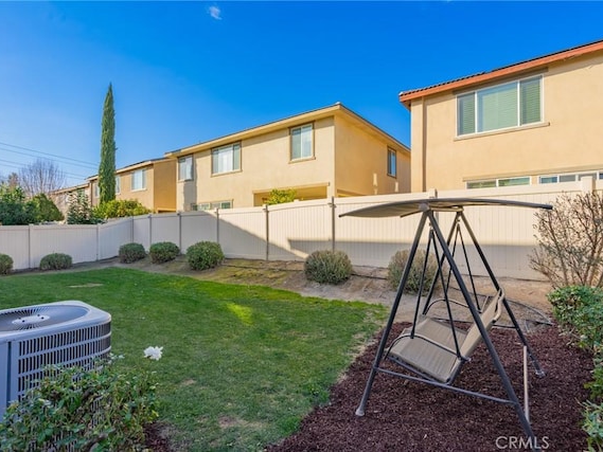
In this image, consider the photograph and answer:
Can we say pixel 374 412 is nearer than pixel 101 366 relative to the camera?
No

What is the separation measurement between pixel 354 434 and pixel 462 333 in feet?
6.40

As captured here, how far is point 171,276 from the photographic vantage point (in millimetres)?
11369

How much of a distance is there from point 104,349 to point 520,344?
15.4 feet

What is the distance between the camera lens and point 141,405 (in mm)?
1924

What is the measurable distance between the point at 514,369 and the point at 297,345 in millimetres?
2556

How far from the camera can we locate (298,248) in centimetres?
1138

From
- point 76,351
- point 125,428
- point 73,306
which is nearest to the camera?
point 125,428

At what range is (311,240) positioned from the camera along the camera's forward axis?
11017 millimetres

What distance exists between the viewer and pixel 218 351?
4.44m

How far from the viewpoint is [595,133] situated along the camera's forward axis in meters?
9.61

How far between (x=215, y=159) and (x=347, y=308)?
14.2 metres

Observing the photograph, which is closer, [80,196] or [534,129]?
[534,129]

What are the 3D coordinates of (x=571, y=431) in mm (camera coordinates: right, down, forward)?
(2028, 1544, 2574)

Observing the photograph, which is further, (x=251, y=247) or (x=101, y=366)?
(x=251, y=247)

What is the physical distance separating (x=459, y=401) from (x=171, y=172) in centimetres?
2385

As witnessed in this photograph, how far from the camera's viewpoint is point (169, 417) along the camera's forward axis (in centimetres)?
288

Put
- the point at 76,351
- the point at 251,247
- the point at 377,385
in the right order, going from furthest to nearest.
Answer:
the point at 251,247
the point at 377,385
the point at 76,351

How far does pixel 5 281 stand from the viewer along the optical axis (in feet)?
34.4

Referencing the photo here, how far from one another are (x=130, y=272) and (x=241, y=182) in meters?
7.03

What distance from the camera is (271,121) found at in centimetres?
1540

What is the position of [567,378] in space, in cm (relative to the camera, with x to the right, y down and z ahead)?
(263, 151, 339)

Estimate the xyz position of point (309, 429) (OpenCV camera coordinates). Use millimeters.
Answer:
(66, 1640, 2718)
